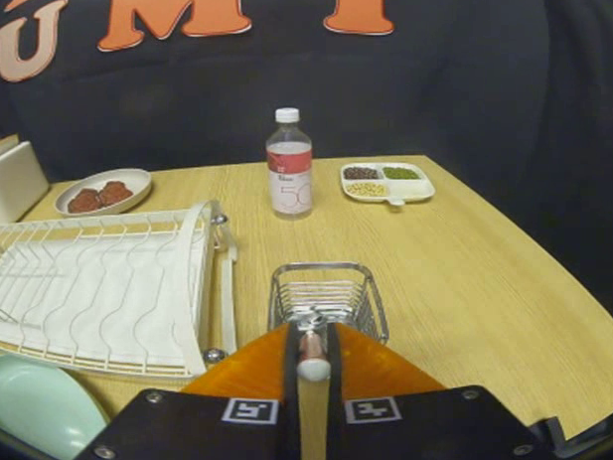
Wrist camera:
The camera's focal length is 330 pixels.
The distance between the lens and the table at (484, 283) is 34.9 cm.
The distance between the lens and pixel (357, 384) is 9.2 cm.
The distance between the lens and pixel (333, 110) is 68.1 cm.
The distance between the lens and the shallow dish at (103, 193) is 52.1 cm.
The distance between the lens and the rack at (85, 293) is 32.2 cm.
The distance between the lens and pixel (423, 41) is 57.9 cm.
